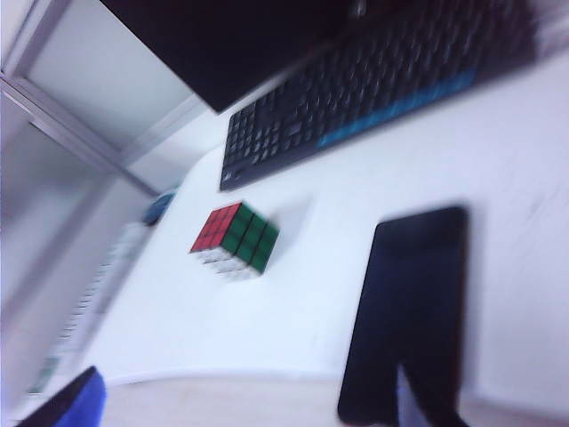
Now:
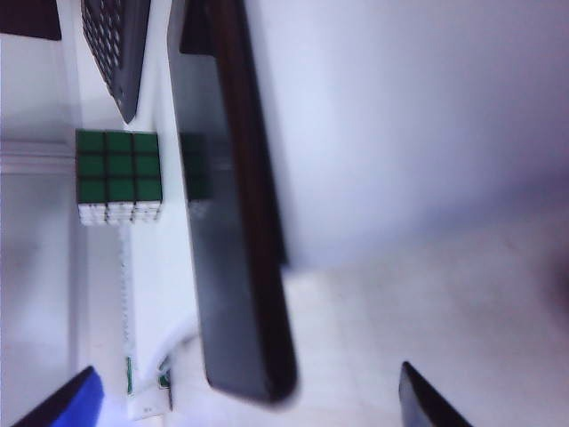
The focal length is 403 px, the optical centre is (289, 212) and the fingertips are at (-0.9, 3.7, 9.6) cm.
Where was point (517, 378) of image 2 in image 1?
out of view
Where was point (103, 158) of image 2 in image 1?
[246, 227]
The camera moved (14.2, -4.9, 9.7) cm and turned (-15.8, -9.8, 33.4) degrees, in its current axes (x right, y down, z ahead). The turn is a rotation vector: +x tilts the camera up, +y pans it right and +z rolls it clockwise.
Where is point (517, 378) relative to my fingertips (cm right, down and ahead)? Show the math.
Same point in image 1: out of view, so can't triangulate
Estimated depth ~ 10.9 cm
Right of the camera = (x - centre x) * depth / focal length = (517 - 289) * 10.9 / 403 = 6.2 cm
Down from the camera = (y - centre y) * depth / focal length = (378 - 212) * 10.9 / 403 = 4.5 cm
Offset = (right, down, depth) - fingertips = (6.2, 4.5, 10.9) - (-0.9, 3.7, 9.6) = (7.1, 0.8, 1.3) cm
Is that point where the fingertips would close? no
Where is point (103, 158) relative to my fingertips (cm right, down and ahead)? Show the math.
Same point in image 1: (246, 227)
Lens distortion: small
With the camera's turn undone = (246, 227) rotated by (15.8, 9.8, -33.4) degrees = (295, 122)
Disparity in x = 295 - 103 = 192 px
Pixels from centre = 295 - 289 = 6 px
Depth = (focal length * move right - pixels from centre * move ahead) / disparity = (403 * 14.2 - 6 * 9.7) / 192 = (5722.6 - 58.2) / 192 = 5664.4 / 192 = 29.5 cm
Right of the camera = (x - centre x) * depth / focal length = (103 - 289) * 29.5 / 403 = -13.6 cm
Down from the camera = (y - centre y) * depth / focal length = (158 - 212) * 29.5 / 403 = -4.0 cm
Offset = (right, down, depth) - fingertips = (-13.6, -4.0, 29.5) - (-0.9, 3.7, 9.6) = (-12.7, -7.7, 19.9) cm
Is that point where the fingertips would close? no
